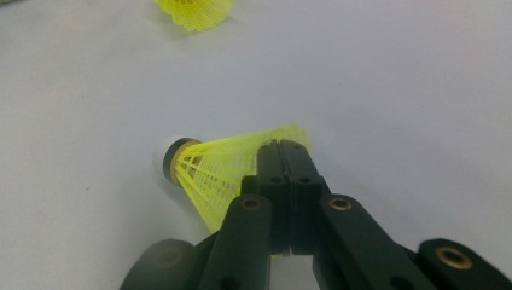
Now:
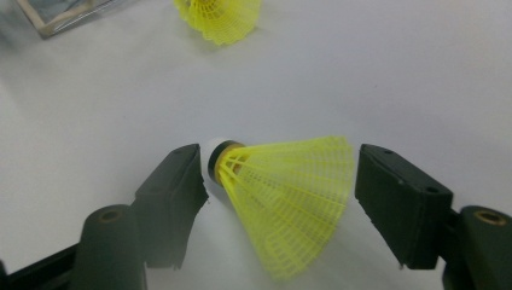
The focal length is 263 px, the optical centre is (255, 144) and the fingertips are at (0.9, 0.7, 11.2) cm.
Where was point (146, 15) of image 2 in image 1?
out of view
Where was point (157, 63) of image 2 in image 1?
[122, 44]
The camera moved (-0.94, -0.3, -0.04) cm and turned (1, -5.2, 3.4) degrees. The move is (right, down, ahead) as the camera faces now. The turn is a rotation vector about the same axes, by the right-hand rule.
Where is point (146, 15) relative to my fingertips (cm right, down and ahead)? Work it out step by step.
In image 1: out of view, so can't triangulate
Estimated depth ≈ 28.9 cm
Right of the camera ≈ -12.1 cm
Down from the camera ≈ -14.3 cm
Offset = (right, down, depth) - fingertips = (-12.1, -14.3, 28.9) - (0.9, 0.7, 11.2) = (-13.0, -15.0, 17.7) cm
Between the fingers? no
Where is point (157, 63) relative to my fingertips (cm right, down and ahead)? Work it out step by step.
In image 1: (122, 44)
Lens distortion: small
Corrected for the turn = (122, 44) rotated by (-1, 5.2, -3.4) degrees = (146, 60)
Parallax in x = 146 - 157 = -11 px
Pixels from centre = 146 - 255 = -109 px
Depth = (focal length · move right - pixels from centre · move ahead) / parallax = (263 · (-0.94) - (-109) · (-0.04)) / (-11) = (-247.22 - 4.36) / (-11) = -251.58 / (-11) = 22.9 cm
Right of the camera = (x - centre x) · depth / focal length = (157 - 255) · 22.9 / 263 = -8.5 cm
Down from the camera = (y - centre y) · depth / focal length = (63 - 144) · 22.9 / 263 = -7.1 cm
Offset = (right, down, depth) - fingertips = (-8.5, -7.1, 22.9) - (0.9, 0.7, 11.2) = (-9.4, -7.8, 11.7) cm
Between the fingers? no
